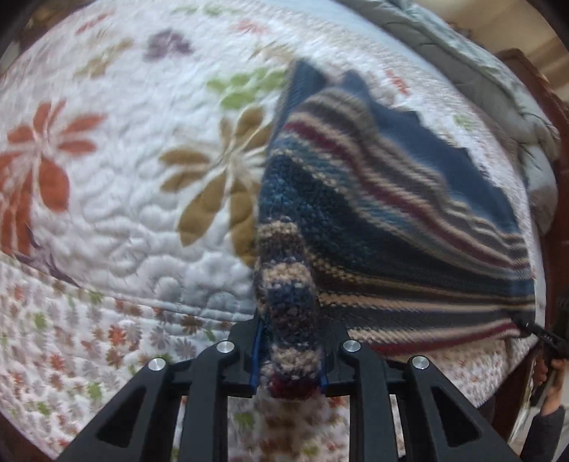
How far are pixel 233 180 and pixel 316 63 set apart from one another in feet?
0.718

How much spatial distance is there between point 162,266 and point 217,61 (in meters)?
0.214

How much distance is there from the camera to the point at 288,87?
17.0 cm

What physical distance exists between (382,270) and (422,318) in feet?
0.235

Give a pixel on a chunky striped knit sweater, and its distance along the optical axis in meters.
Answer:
[380,223], 0.142 meters

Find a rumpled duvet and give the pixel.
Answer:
(484, 78)

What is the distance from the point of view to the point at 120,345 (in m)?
0.097

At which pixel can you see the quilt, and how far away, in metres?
(112, 215), 0.112 metres

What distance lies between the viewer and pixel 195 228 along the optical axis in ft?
0.432

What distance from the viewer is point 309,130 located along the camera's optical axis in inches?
4.69

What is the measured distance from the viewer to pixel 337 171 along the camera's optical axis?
0.128 metres

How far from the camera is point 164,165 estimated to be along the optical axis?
0.133 m

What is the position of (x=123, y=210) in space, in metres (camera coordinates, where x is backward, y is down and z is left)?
(-0.116, -0.014, 0.100)

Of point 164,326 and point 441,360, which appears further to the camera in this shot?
point 441,360

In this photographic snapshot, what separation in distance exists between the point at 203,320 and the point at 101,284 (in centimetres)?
6.9

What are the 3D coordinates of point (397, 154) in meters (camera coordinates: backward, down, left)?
(-0.160, -0.062, -0.089)

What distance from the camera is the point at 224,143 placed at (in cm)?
15.5

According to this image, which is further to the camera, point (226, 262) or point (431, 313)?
point (431, 313)

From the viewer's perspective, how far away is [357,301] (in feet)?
0.480

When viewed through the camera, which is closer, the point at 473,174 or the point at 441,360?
the point at 441,360
